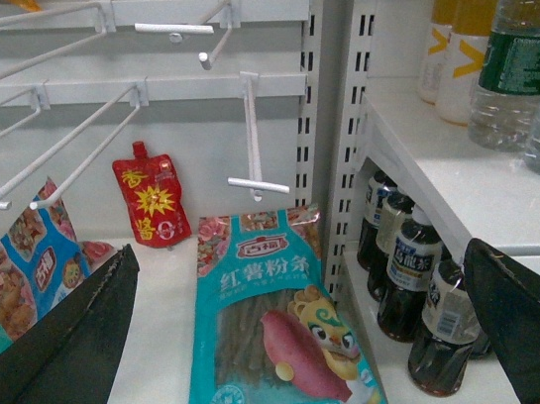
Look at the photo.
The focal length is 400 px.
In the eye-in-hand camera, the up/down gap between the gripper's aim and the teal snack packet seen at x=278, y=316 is thirty centimetres down.
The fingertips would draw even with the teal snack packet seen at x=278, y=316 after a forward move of twenty-four centimetres.
